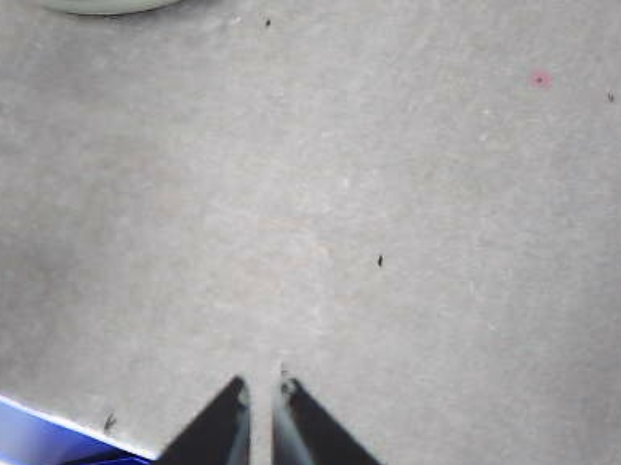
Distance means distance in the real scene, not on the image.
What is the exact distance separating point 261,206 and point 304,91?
7.4cm

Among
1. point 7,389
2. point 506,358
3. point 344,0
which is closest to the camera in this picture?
point 506,358

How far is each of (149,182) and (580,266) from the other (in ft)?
0.763

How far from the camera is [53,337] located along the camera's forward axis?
0.382 m

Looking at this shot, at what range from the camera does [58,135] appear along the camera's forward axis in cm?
42.6

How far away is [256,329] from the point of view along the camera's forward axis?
0.372 meters

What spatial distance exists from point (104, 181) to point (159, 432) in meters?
0.148

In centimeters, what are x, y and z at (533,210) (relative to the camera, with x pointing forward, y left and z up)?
(37.6, -11.3, 1.1)

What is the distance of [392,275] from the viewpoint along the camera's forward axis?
0.373 m

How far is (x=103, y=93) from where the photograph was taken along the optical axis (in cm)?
43.2

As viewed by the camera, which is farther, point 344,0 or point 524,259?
point 344,0

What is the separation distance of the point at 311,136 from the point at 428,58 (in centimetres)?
7.9

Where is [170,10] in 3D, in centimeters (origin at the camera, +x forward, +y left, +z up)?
(44.7, 8.7, 13.8)

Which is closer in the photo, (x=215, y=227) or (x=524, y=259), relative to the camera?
(x=524, y=259)

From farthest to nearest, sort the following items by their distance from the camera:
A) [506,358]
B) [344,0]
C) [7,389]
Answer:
[344,0] → [7,389] → [506,358]

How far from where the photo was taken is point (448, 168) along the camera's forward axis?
0.390 m

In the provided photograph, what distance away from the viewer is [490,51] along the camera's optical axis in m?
0.410

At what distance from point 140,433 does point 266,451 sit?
69 millimetres

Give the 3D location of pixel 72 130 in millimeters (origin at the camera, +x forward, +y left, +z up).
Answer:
(426, 142, 61)

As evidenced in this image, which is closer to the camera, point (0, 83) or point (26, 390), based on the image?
point (26, 390)

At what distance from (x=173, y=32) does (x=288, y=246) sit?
0.159m

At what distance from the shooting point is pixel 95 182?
41.2 centimetres

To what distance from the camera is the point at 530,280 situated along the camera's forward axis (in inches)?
14.31
